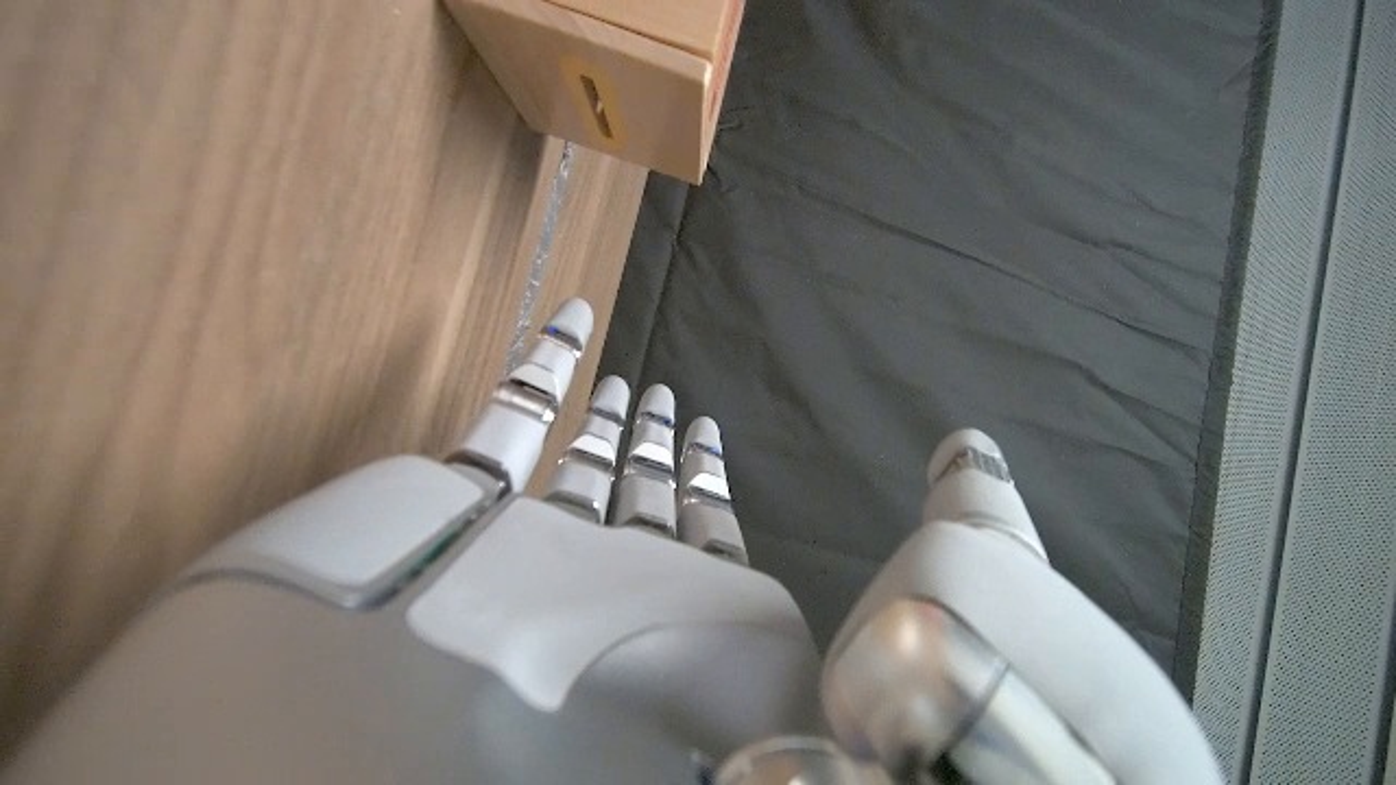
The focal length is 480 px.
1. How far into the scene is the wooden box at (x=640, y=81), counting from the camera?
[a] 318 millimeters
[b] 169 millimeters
b
